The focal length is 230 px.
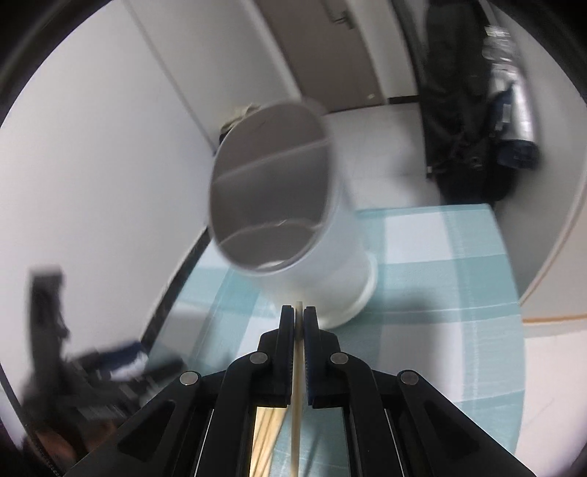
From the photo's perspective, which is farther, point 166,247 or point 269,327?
point 166,247

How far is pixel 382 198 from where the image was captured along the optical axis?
0.923 meters

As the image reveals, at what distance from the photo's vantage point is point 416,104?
1631mm

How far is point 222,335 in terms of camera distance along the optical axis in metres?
0.240

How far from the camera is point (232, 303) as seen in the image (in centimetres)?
26.7

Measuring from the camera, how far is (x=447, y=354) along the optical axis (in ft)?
0.465

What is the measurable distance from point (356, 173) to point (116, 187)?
1182mm

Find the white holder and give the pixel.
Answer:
(341,235)

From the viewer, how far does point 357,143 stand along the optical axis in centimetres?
135.5

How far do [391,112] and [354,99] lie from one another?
0.506m

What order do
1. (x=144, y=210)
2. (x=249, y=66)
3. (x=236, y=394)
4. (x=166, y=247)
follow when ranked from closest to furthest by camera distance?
(x=236, y=394)
(x=144, y=210)
(x=166, y=247)
(x=249, y=66)

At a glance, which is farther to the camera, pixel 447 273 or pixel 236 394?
pixel 447 273

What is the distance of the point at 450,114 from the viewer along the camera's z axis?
9.84 inches

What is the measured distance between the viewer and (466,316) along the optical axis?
15.3cm

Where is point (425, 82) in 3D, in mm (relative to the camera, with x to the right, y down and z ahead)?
(201, -274, 239)

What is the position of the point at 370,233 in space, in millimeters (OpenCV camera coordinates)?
(84, -25, 260)

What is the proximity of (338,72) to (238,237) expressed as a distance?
2424mm

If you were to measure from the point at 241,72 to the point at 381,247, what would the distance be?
188.4 centimetres
